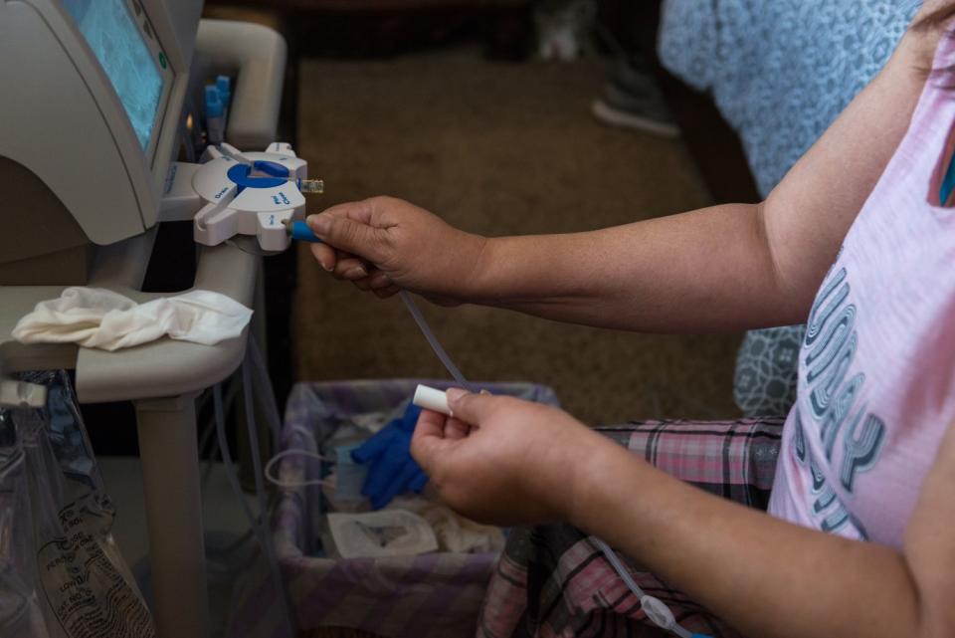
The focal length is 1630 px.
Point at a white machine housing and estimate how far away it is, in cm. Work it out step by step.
Location: (239, 195)
Edge pixels: (162, 200), (300, 191)
Size in pixels = √((300 − 162)² + (200 − 191)²) = 138 px
Actual size ≈ 13.8 cm
Distance from the camera = focal length × actual size / size in pixels = 1630 × 13.8 / 138 = 163.0 cm
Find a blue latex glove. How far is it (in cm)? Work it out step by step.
Location: (391, 461)
Edge pixels: (379, 509), (409, 403)
Size in pixels = √((409 − 379)² + (509 − 403)²) = 110 px
Actual size ≈ 14.7 cm
Distance from the camera = focal length × actual size / size in pixels = 1630 × 14.7 / 110 = 217.8 cm
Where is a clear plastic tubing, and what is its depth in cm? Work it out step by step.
Location: (435, 341)
Edge pixels: (400, 291), (469, 391)
Size in pixels = √((469 − 400)² + (391 − 291)²) = 121 px
Actual size ≈ 12.8 cm
Distance from the camera = focal length × actual size / size in pixels = 1630 × 12.8 / 121 = 172.4 cm
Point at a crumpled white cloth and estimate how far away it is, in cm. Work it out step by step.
Location: (131, 319)
Edge pixels: (18, 321), (251, 316)
Size in pixels = √((251 − 18)² + (321 − 316)²) = 233 px
Actual size ≈ 20.9 cm
Distance from the camera = focal length × actual size / size in pixels = 1630 × 20.9 / 233 = 146.2 cm
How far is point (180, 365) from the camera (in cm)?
144.0
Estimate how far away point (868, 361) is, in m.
1.427
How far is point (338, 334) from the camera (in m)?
2.894
